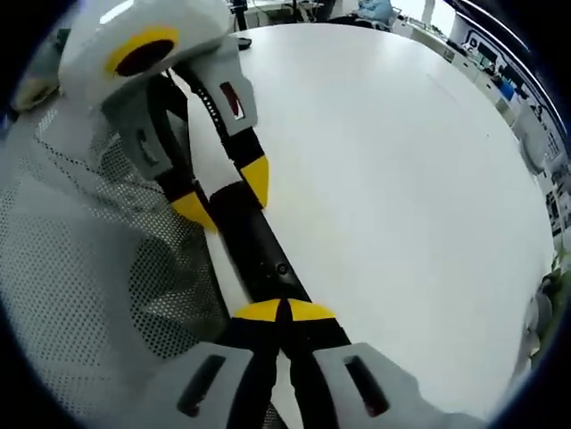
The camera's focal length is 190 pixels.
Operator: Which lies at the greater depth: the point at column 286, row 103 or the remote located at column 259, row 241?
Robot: the point at column 286, row 103
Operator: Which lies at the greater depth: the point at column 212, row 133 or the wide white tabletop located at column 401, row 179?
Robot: the point at column 212, row 133
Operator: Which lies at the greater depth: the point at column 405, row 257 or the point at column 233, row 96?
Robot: the point at column 405, row 257
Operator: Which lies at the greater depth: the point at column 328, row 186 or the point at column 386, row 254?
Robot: the point at column 328, row 186
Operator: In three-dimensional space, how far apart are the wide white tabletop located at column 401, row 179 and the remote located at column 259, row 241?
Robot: 16.2 centimetres
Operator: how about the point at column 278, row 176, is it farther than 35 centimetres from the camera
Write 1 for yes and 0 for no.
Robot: 0
